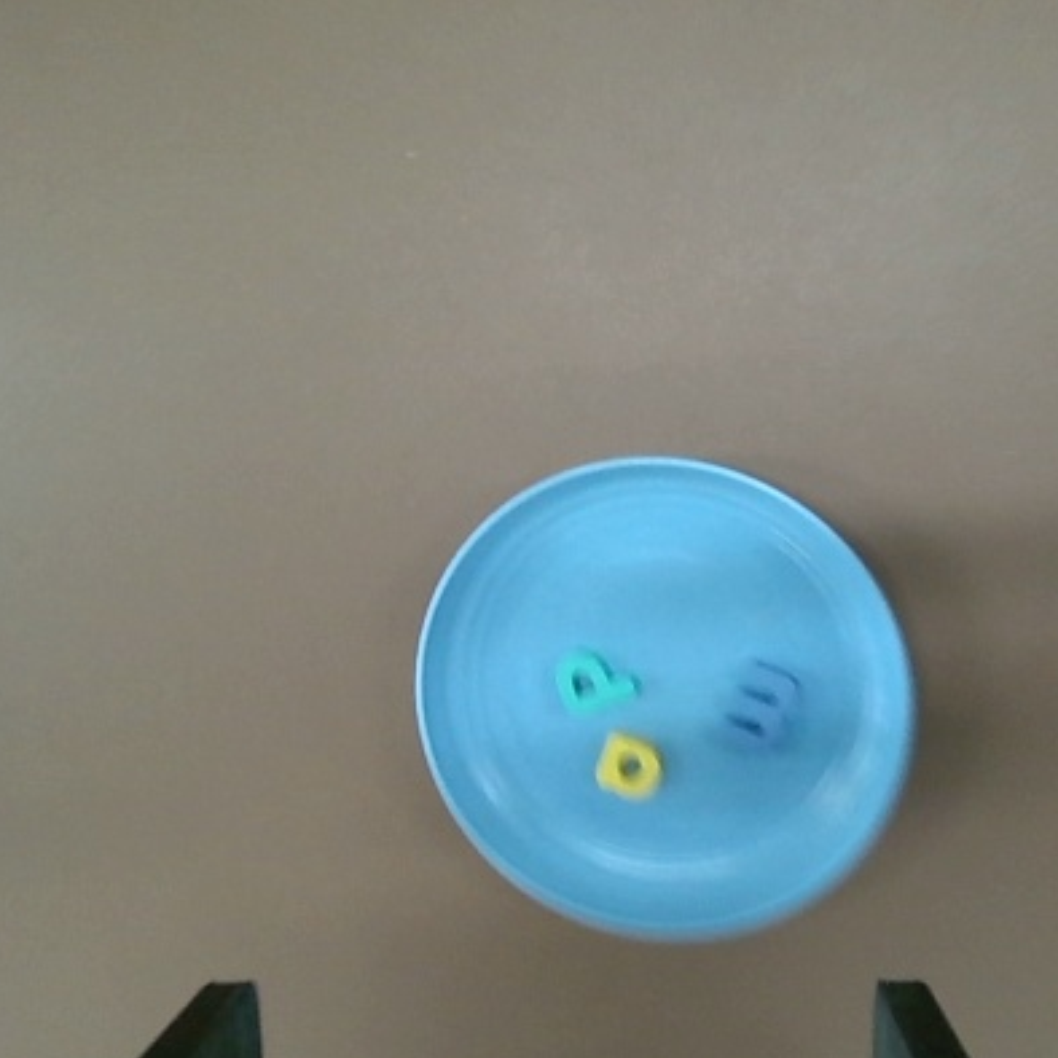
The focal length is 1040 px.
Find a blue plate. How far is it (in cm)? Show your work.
Pixel: (667, 680)
Endpoints: (417, 699), (914, 699)
Apparent span = 914 - 417 = 497 px
True span ≈ 19.7 cm
Distance = focal length * true span / apparent span = 1040 * 19.7 / 497 = 41.2 cm
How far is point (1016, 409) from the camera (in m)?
0.39
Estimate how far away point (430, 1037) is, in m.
0.49
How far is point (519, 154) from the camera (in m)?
0.40
